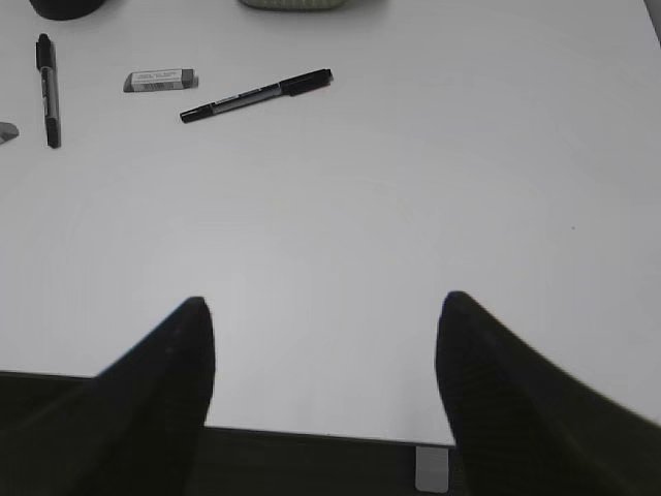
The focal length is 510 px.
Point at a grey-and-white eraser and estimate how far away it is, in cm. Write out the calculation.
Pixel: (168, 78)
Endpoints: (125, 82), (195, 77)
Size in pixels = √((195 − 125)² + (82 − 77)²) = 70 px
Real size ≈ 6.2 cm
Distance = focal length × real size ÷ size in pixels = 510 × 6.2 ÷ 70 = 45.2 cm
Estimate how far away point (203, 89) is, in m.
0.46
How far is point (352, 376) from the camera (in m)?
0.33
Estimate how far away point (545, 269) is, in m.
0.36
